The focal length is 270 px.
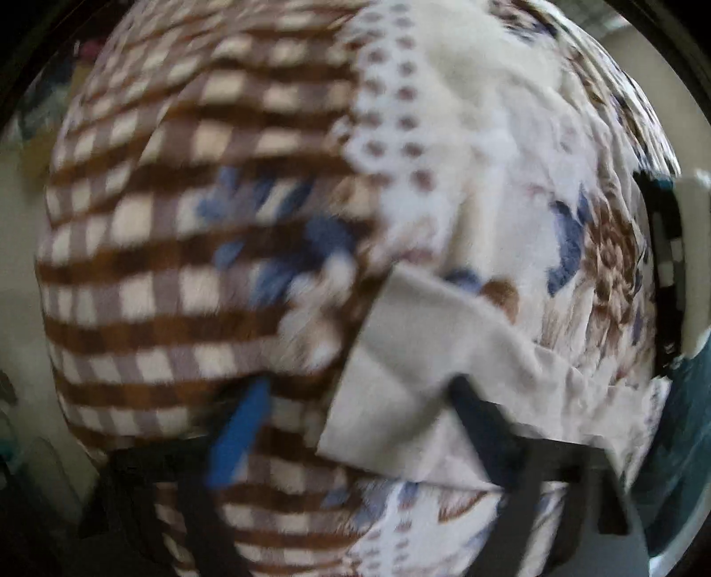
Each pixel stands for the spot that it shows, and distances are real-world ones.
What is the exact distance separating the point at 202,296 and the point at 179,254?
0.073 feet

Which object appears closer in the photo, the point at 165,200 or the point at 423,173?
the point at 165,200

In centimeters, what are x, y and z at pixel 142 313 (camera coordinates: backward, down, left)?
(-9.5, 0.7, 10.0)

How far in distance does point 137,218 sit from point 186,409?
9.4 cm

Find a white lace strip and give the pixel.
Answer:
[400, 133]

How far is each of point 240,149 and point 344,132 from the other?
53mm

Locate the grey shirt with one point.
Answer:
(414, 345)

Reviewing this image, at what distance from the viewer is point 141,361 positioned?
95 millimetres

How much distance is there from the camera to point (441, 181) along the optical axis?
13.4cm

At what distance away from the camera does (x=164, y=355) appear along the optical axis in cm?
9.9

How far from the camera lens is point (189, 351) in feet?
0.340

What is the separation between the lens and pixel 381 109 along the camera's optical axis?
0.401 ft

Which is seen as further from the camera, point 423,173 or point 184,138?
point 423,173

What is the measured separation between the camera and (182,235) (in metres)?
0.101

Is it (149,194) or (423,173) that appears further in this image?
(423,173)

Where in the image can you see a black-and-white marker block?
(671, 262)

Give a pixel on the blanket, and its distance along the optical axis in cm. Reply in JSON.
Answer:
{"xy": [168, 248], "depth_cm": 9.8}

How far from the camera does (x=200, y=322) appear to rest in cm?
10.6

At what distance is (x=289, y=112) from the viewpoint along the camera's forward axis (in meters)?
0.110

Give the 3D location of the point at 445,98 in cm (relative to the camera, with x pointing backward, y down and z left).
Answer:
(-12.9, -12.4, -5.4)
